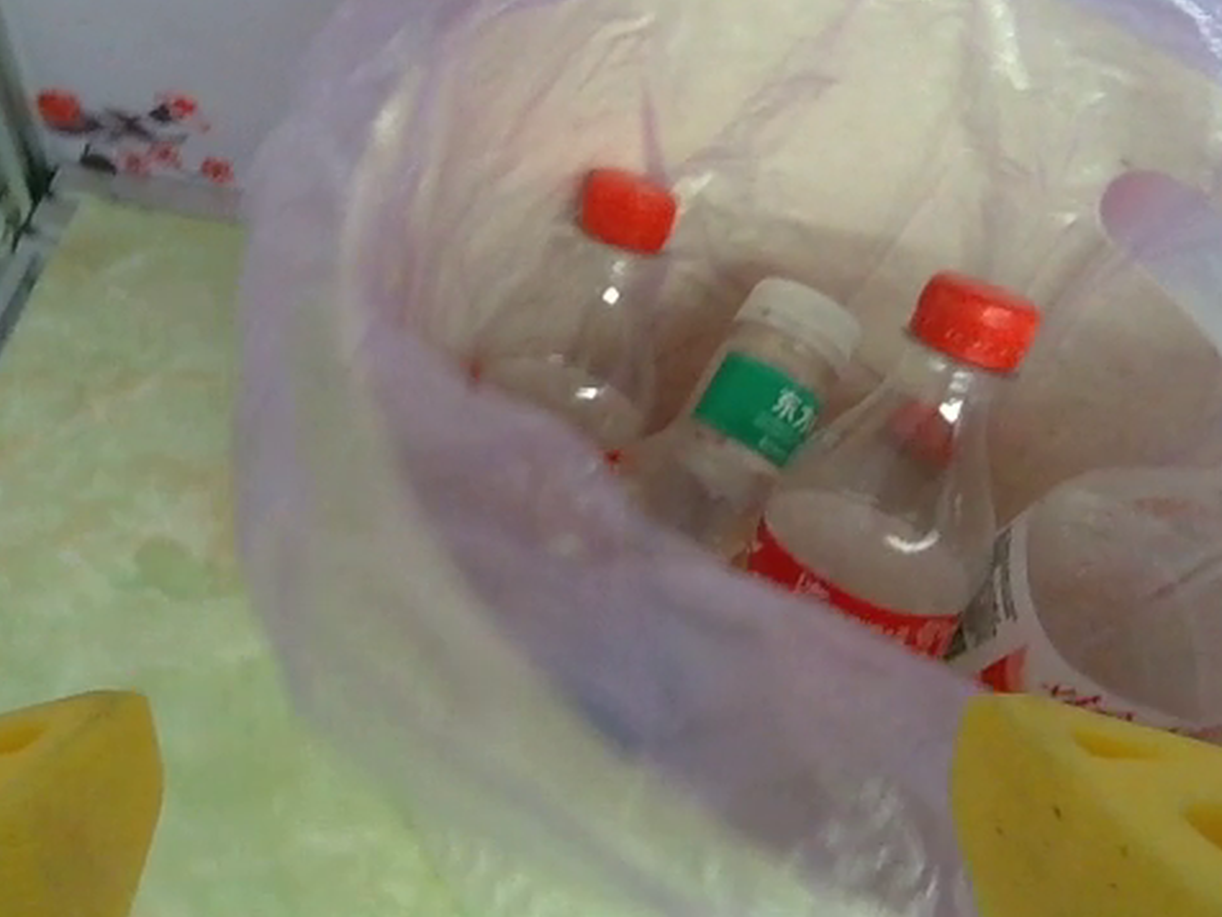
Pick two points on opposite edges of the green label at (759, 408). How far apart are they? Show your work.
True size ≈ 2.7 cm
Endpoints: (738, 444), (780, 373)
Apparent size = √((780 - 738)² + (444 - 373)²) = 82 px
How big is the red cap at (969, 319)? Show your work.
True size ≈ 3.0 cm
Endpoints: (919, 299), (1031, 344)
Apparent size = √((1031 - 919)² + (344 - 299)²) = 121 px
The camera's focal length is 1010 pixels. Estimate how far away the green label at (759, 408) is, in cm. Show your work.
Depth = focal length · true size / apparent size = 1010 · 2.7 / 82 = 33.3 cm
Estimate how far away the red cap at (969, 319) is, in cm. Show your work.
Depth = focal length · true size / apparent size = 1010 · 3.0 / 121 = 25.0 cm
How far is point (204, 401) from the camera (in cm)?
51.3
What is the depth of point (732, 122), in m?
0.320
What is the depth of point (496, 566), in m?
0.169
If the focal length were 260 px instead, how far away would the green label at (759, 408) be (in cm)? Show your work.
Depth = focal length · true size / apparent size = 260 · 2.7 / 82 = 8.6 cm
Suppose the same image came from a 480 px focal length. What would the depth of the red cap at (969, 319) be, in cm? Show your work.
Depth = focal length · true size / apparent size = 480 · 3.0 / 121 = 11.9 cm
